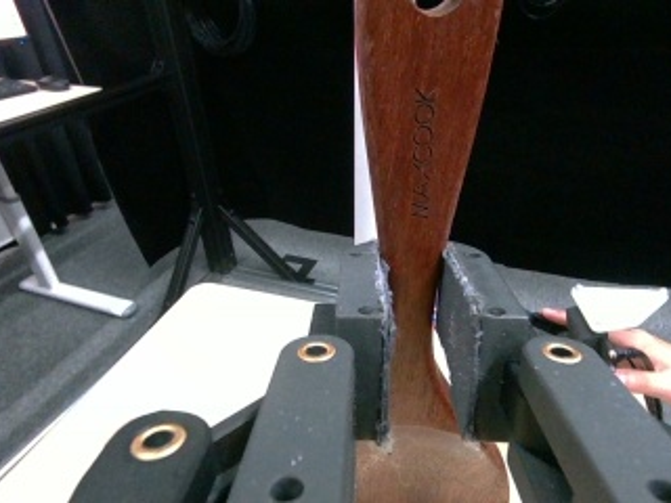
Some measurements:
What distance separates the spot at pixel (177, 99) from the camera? 148.2 cm.
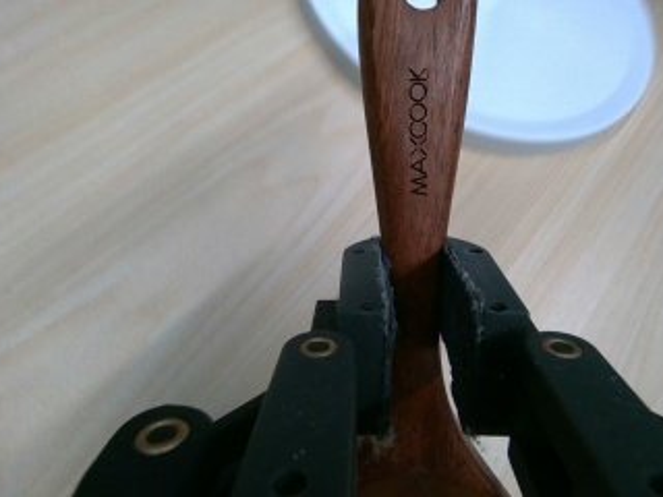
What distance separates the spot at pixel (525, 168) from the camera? 21.2 cm.
